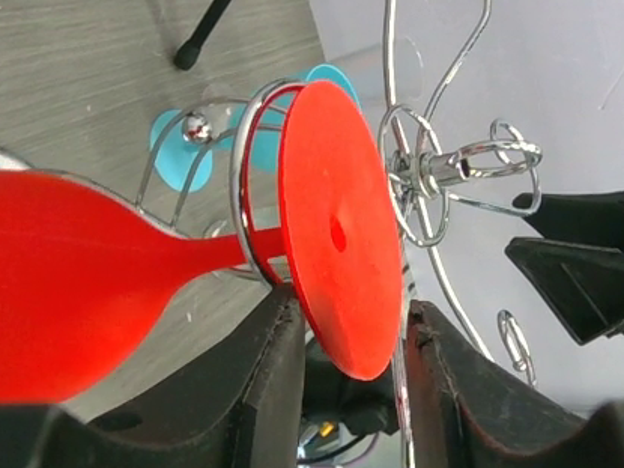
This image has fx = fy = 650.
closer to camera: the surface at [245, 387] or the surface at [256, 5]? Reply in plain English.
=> Comparing the surface at [245, 387] and the surface at [256, 5], the smaller distance from the camera belongs to the surface at [245, 387].
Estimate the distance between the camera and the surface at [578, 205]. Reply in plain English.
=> The camera sees the surface at [578, 205] at a depth of 46.0 cm.
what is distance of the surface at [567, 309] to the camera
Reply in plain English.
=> In this image, the depth of the surface at [567, 309] is roughly 41.2 cm.
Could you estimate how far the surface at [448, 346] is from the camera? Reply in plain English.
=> The distance from the camera to the surface at [448, 346] is 10.4 cm.
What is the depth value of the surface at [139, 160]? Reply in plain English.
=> Along the camera's viewing axis, the surface at [139, 160] is 56.0 cm out.
